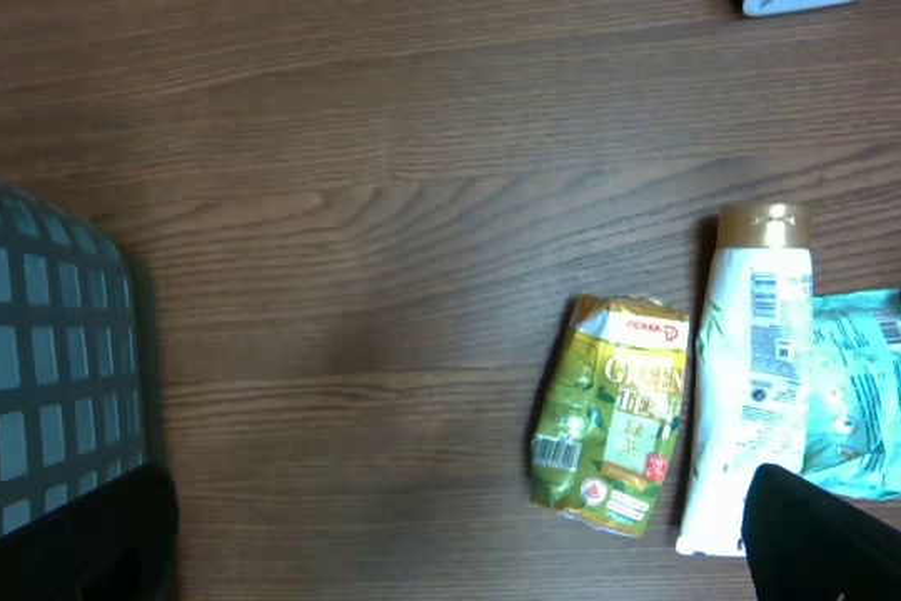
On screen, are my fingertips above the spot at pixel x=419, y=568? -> yes
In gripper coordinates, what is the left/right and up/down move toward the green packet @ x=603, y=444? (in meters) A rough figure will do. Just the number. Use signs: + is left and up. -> -0.09, -0.14
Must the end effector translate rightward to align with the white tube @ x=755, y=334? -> yes
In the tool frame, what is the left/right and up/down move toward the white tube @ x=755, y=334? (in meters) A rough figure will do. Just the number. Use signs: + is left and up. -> -0.17, -0.08
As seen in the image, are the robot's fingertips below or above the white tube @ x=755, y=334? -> below
